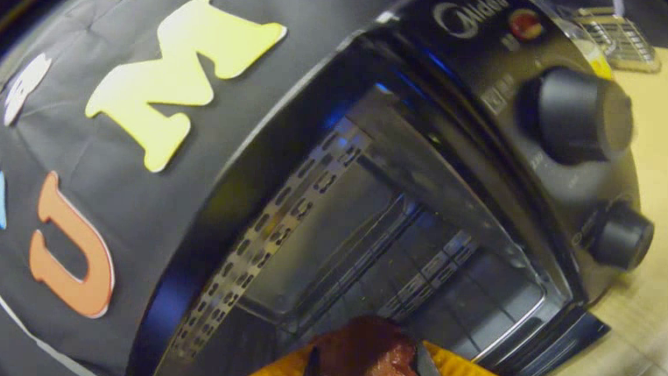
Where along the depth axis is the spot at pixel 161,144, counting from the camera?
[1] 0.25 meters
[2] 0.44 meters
2
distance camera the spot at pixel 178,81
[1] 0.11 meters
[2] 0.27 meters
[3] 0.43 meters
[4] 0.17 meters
3
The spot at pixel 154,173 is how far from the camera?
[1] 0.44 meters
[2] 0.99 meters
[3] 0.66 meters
1
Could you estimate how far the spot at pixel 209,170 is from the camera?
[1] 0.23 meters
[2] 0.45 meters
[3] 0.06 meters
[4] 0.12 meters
2
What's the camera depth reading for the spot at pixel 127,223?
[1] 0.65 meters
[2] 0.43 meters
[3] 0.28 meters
2
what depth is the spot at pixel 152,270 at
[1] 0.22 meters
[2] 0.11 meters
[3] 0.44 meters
3
